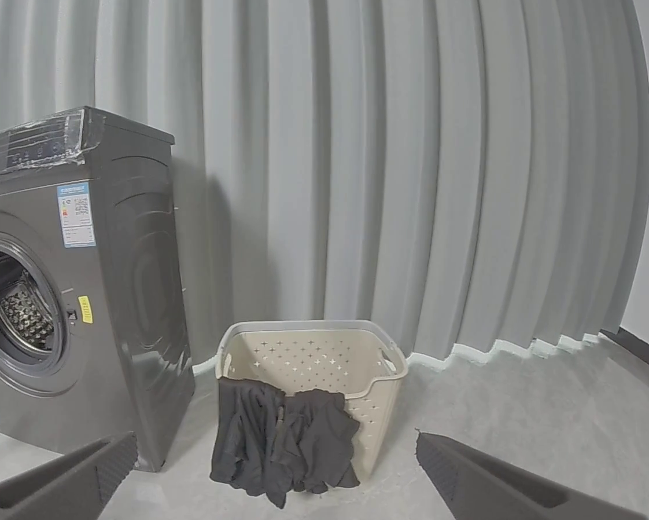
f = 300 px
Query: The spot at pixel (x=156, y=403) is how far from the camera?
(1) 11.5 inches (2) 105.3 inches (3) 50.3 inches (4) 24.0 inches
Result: (4) 24.0 inches
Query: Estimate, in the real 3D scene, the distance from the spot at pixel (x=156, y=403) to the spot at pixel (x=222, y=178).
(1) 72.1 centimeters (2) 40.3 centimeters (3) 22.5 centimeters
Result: (1) 72.1 centimeters
